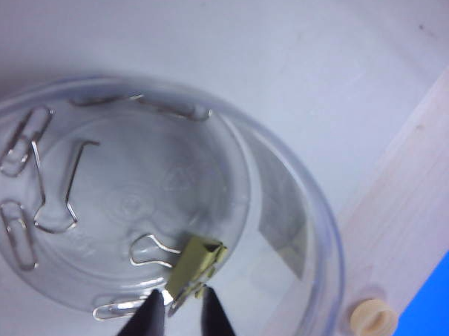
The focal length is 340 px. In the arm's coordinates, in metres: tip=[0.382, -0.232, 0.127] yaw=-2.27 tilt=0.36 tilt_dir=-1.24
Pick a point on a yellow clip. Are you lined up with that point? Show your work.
Yellow clip: pixel (195, 269)
Going straight down, the gripper lands at: (174, 233)
Error right in the picture ≈ 0.008 m
Error up in the picture ≈ -0.011 m
Picture right, in the arm's axes = (cos(yaw), sin(yaw)) = (cos(-2.27), sin(-2.27)) = (-0.644, -0.765)
Picture up, in the arm's axes = (-sin(yaw), cos(yaw)) = (0.765, -0.644)
Move = error right * picture right + error up * picture up = 0.008 * (-0.644, -0.765) + (-0.011) * (0.765, -0.644) = (-0.014, 0.001) m
Target = tip + move = (0.382, -0.232) + (-0.014, 0.001) = (0.368, -0.231) m
Length of the move = sqrt((-0.014)^2 + 0.001^2) = 0.014 m
Lined up (within 0.02 m)? 0.014 < 0.02, so yes
